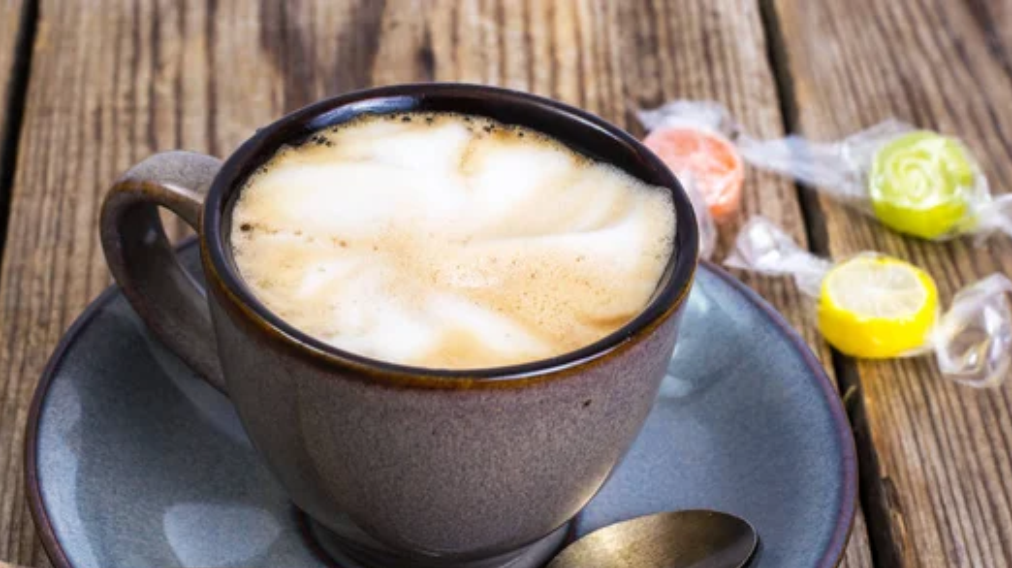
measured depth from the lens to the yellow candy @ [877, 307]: 46.3 cm
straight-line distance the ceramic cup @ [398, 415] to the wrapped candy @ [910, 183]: 19.4 cm
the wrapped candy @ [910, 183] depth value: 49.9 cm
